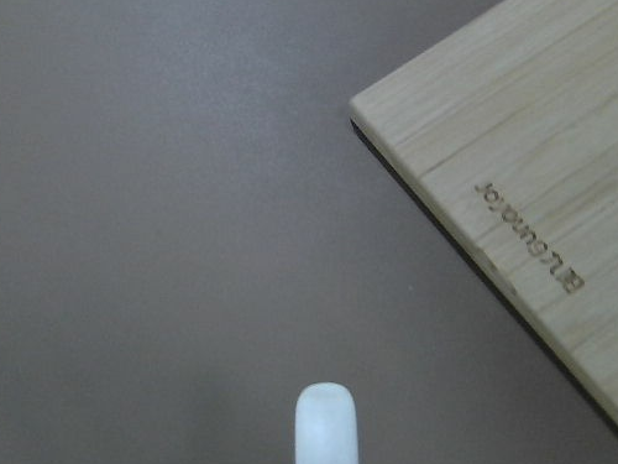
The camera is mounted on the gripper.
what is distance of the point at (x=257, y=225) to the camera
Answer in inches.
12.7

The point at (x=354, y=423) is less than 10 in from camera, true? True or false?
True

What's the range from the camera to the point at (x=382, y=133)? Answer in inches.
12.5

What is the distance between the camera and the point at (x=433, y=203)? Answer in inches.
12.0

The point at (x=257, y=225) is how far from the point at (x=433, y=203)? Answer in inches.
3.8

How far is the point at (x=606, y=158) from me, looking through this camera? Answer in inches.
11.9

